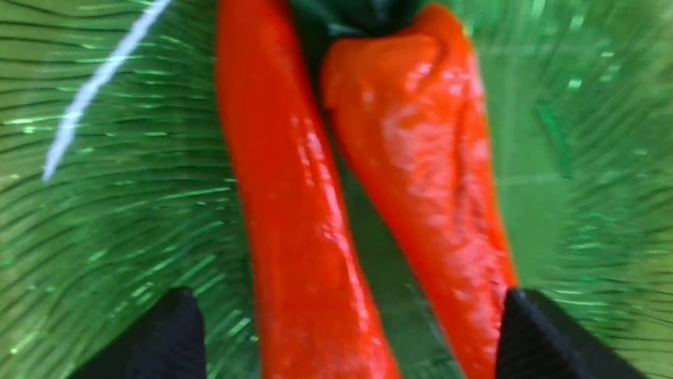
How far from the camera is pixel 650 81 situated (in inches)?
7.95

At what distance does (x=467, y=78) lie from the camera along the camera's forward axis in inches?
6.25

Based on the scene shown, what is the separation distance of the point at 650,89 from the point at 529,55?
3.9 cm

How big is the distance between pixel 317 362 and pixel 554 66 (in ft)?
0.352

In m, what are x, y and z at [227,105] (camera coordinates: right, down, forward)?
(-0.027, -0.021, 0.167)

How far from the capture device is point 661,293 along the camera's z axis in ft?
0.744

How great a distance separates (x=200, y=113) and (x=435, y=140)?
64mm

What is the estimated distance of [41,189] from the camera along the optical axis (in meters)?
0.170

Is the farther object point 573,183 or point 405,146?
point 573,183

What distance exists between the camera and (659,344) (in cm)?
22.9

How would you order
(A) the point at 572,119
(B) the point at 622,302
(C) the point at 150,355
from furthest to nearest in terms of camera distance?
(B) the point at 622,302 > (A) the point at 572,119 > (C) the point at 150,355

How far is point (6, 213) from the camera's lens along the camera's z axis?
16.3 cm

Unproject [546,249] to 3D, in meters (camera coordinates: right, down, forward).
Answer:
(0.067, 0.019, 0.219)

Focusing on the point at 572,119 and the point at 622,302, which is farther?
the point at 622,302

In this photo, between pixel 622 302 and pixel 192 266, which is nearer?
pixel 192 266

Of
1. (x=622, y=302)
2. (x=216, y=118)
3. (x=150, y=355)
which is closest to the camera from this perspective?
(x=150, y=355)

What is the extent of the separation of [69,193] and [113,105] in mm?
26

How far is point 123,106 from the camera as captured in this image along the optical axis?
17.5cm

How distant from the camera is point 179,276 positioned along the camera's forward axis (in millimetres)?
197

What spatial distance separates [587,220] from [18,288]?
0.165 meters

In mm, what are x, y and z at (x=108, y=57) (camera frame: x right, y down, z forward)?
(-55, -32, 165)

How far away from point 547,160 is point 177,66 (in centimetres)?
11.2

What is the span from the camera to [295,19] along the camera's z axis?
164mm
